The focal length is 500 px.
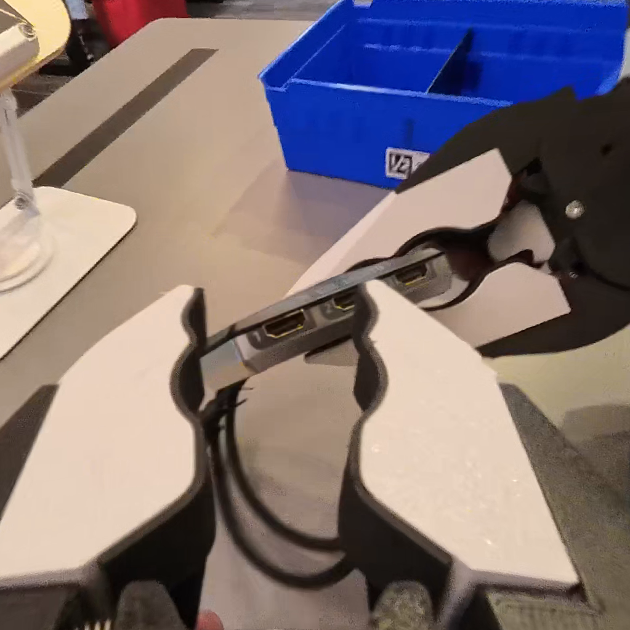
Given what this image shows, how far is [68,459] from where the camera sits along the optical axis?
7.3 cm

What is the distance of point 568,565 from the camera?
0.06m

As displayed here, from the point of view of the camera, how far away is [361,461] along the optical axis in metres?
0.08

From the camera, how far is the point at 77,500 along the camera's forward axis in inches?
2.64

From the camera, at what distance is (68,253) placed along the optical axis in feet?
1.53

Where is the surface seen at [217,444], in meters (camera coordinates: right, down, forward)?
(-0.067, 0.089, 0.328)

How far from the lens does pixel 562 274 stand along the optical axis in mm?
197

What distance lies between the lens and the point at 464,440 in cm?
8.1

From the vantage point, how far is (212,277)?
1.432 ft

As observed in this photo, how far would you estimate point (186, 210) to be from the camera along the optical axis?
1.660ft

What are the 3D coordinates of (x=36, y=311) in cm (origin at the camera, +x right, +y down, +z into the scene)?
(-24.8, -0.2, 41.9)

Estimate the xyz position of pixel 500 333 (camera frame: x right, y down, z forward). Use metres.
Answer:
(0.069, 0.008, 0.194)
